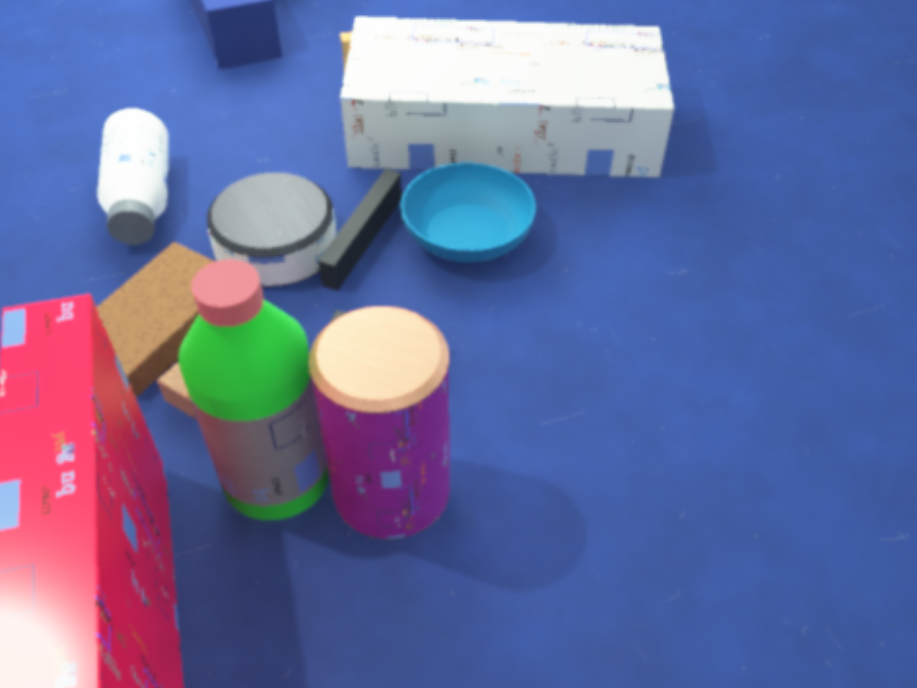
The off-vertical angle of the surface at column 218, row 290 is 90 degrees.
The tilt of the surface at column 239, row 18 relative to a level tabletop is 90 degrees.
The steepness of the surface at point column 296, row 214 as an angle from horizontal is 0 degrees.
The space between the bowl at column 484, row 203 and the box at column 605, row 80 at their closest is 0.026 m.
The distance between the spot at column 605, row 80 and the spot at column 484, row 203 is 0.127 m.
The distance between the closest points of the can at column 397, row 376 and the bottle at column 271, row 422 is 0.005 m.
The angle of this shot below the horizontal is 48 degrees.
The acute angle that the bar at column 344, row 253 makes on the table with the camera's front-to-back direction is 22 degrees.
